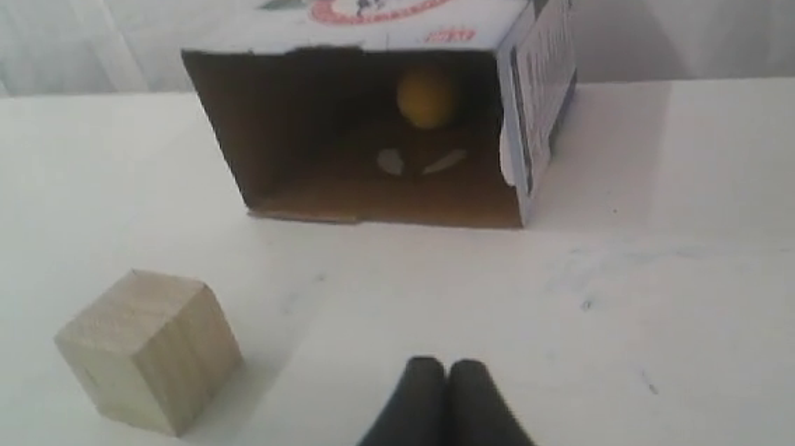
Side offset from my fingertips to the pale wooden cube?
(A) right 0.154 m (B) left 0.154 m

B

